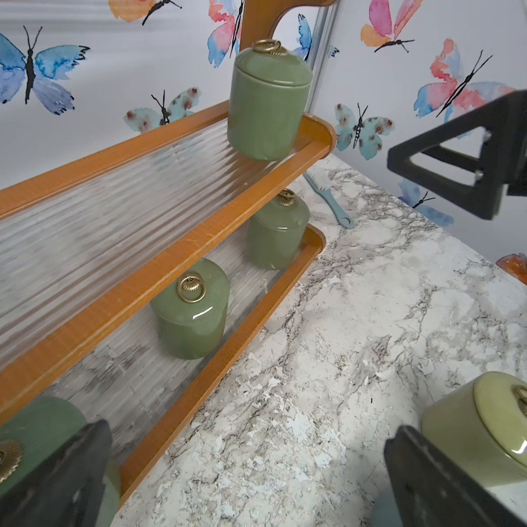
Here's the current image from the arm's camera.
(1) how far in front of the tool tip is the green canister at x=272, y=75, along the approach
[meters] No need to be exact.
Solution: Looks like 0.23 meters.
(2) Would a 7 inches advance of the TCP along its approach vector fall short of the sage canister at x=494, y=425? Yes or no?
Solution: No.
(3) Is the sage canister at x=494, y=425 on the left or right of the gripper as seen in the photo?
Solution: That's right.
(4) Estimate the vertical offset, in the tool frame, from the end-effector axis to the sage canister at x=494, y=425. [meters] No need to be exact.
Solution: Shift 0.13 meters down.
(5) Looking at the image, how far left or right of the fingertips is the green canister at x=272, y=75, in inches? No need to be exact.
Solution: 1 inch right, more or less.
